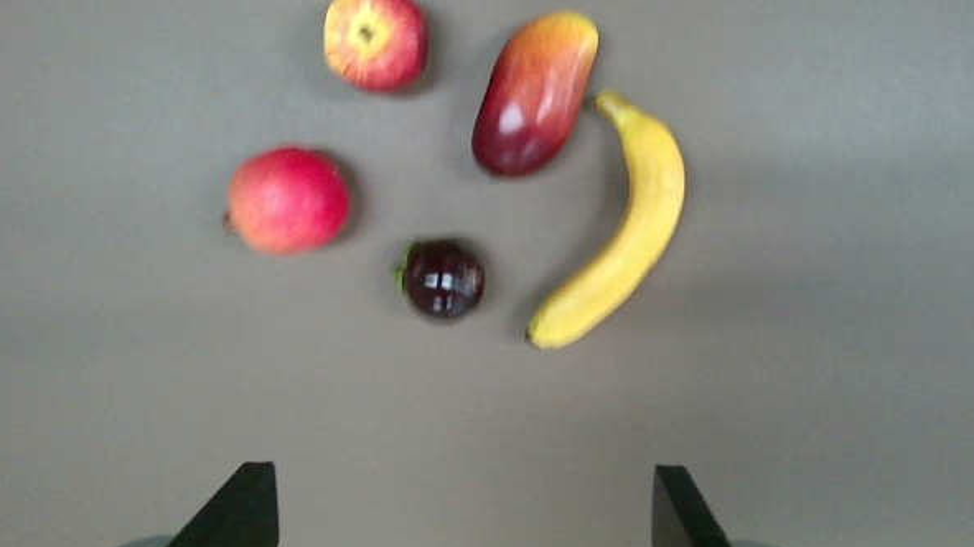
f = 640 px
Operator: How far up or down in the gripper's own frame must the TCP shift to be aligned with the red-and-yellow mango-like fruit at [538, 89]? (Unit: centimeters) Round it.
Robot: The up/down move of the end effector in its own frame that lines it up with the red-and-yellow mango-like fruit at [538, 89] is 15 centimeters up.
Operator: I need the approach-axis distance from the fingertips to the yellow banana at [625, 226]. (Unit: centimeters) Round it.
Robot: The yellow banana at [625, 226] is 30 centimeters ahead.
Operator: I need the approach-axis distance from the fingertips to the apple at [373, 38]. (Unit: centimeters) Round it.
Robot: The apple at [373, 38] is 26 centimeters ahead.
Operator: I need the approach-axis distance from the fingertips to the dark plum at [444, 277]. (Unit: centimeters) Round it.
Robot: The dark plum at [444, 277] is 28 centimeters ahead.
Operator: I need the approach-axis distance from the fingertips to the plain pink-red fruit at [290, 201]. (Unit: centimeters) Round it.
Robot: The plain pink-red fruit at [290, 201] is 27 centimeters ahead.
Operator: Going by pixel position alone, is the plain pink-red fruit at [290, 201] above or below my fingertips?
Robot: In the picture, the plain pink-red fruit at [290, 201] is above the fingertips.
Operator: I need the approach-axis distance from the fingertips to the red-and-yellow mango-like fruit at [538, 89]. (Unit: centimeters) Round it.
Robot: The red-and-yellow mango-like fruit at [538, 89] is 26 centimeters ahead.
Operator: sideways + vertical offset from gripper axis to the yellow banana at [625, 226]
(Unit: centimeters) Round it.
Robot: The sideways and vertical offset from the gripper's axis to the yellow banana at [625, 226] is 10 centimeters right and 6 centimeters up.
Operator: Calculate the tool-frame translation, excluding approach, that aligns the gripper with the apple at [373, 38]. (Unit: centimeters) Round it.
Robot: Aligning the claw with the apple at [373, 38] in gripper coordinates takes 7 centimeters left and 18 centimeters up.
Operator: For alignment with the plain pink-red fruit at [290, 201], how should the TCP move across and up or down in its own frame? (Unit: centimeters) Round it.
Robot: Aligning the claw with the plain pink-red fruit at [290, 201] in the gripper's own frame takes 13 centimeters left and 8 centimeters up.
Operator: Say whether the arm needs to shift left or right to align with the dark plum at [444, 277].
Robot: Left, no doubt.
